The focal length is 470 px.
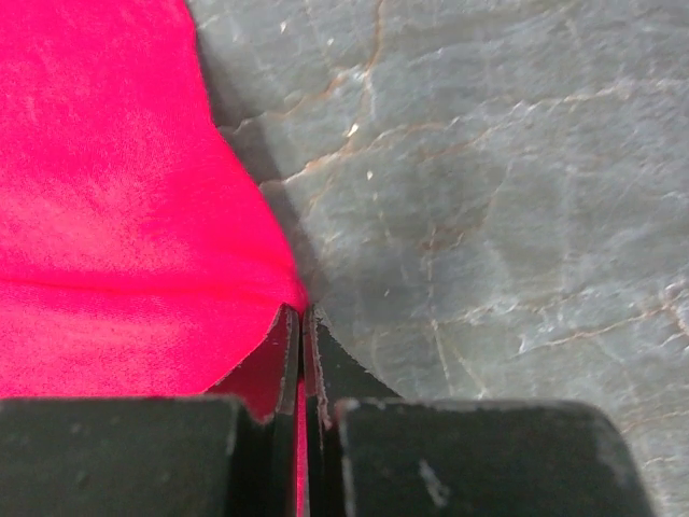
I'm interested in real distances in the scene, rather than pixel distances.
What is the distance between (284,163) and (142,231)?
5.0 centimetres

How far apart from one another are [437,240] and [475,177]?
0.072 ft

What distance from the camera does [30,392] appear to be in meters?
0.155

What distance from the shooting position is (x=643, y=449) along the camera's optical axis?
15.5 cm

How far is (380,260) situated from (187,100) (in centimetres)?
7.8

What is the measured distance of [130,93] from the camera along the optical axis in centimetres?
13.7

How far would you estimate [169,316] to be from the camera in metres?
0.148

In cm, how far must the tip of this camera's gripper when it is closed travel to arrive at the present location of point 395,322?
3.0

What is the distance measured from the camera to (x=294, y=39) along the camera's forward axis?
140 millimetres

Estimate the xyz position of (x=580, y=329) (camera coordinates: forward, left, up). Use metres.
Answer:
(0.150, -0.073, -0.022)

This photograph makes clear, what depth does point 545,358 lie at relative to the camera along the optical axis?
0.152 m

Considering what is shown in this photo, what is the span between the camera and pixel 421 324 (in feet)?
0.499

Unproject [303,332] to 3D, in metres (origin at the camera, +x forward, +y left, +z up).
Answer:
(0.121, 0.011, -0.019)

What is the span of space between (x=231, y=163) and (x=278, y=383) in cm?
8.3

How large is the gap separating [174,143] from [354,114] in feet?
0.183

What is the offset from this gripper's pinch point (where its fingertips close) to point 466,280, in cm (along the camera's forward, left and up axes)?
(0.0, -5.1, 1.0)

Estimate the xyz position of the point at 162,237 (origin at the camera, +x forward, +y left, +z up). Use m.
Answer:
(0.142, 0.058, 0.007)

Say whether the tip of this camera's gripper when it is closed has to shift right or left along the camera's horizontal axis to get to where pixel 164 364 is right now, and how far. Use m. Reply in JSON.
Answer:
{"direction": "left", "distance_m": 0.047}

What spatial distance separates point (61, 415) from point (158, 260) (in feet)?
0.388

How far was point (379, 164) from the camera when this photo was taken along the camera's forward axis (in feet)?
0.474

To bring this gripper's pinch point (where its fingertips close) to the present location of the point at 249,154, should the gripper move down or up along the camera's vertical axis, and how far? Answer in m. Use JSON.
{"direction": "up", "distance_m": 0.050}

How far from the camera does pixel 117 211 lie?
0.465ft
